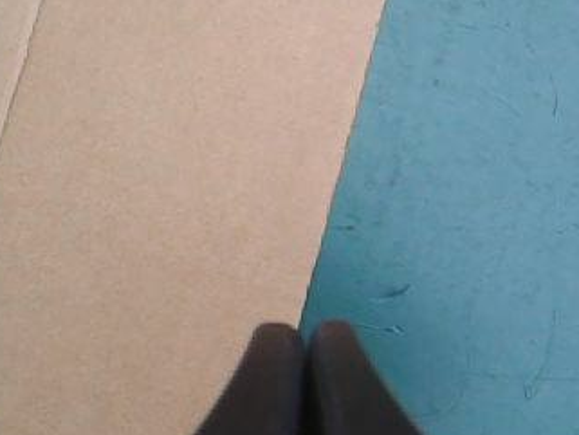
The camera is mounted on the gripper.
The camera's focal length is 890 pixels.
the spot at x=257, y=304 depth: 256 millimeters
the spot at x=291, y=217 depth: 257 millimeters
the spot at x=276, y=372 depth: 103 millimeters
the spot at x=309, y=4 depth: 259 millimeters
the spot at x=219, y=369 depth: 255 millimeters
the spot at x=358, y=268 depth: 260 millimeters
